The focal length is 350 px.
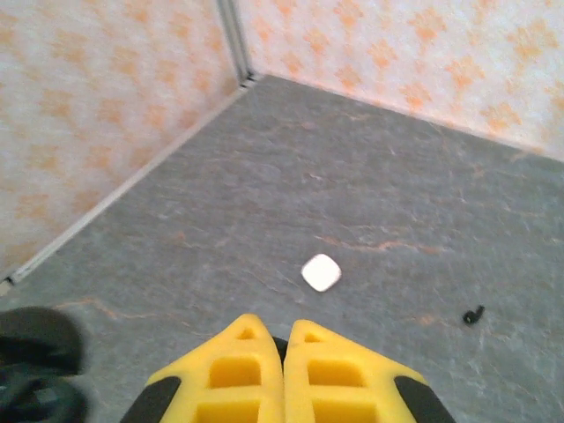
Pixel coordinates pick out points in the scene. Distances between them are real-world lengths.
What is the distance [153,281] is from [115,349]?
10.2cm

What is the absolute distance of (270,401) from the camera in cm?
5.7

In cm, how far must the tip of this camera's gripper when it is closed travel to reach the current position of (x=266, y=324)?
36.9

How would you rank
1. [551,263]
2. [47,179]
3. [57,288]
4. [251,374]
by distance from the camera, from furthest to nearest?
[47,179] > [57,288] > [551,263] > [251,374]

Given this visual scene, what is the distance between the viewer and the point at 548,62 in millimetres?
467

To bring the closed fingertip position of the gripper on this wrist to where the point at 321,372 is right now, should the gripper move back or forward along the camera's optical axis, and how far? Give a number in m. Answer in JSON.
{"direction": "back", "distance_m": 0.022}

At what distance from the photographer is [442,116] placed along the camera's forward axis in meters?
0.62

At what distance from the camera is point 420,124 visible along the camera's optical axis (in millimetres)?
626

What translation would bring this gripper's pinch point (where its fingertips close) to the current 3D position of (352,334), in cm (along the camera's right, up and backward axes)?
(8.1, -11.9, -32.7)

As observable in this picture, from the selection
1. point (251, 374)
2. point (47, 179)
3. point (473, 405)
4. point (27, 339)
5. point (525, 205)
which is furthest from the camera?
point (47, 179)

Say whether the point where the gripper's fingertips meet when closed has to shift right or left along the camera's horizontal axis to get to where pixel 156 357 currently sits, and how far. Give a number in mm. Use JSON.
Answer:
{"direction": "left", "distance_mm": 167}

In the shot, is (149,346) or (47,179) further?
(47,179)

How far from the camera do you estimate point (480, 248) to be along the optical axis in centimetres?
46.2

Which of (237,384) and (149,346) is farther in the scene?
(149,346)

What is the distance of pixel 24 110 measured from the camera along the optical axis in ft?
1.78

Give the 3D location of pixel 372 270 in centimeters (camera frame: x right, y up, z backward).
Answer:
(11.8, -8.3, -46.8)

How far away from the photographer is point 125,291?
1.672ft

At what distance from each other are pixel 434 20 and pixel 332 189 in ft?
0.99

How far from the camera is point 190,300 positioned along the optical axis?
483 mm

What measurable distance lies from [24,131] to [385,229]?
0.59 m

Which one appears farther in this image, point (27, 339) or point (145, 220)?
point (145, 220)

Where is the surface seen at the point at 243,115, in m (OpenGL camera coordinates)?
(-0.089, 0.199, -0.732)

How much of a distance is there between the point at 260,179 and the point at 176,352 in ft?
1.00

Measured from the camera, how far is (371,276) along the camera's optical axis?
1.517 feet

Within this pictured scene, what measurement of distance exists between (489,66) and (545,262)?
0.29m

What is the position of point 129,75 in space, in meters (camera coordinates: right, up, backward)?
(-0.297, 0.255, -0.654)

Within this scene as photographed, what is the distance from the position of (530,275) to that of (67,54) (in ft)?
2.48
